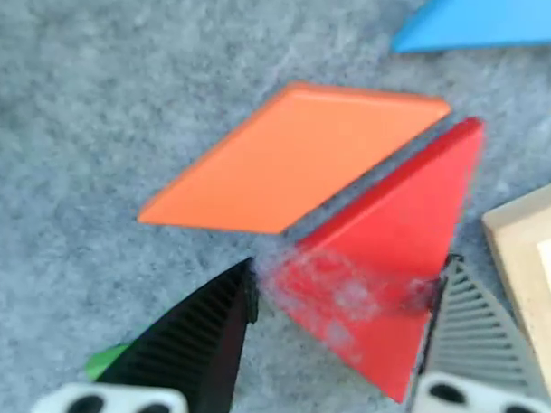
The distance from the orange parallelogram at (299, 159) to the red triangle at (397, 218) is 0.030m.
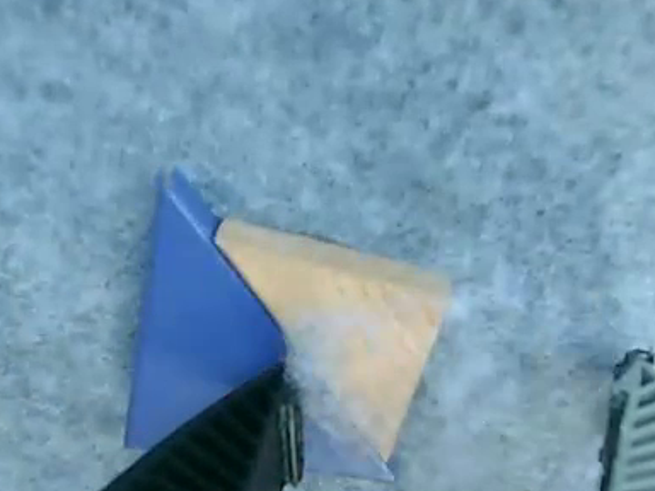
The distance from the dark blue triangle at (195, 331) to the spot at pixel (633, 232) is 0.066m.
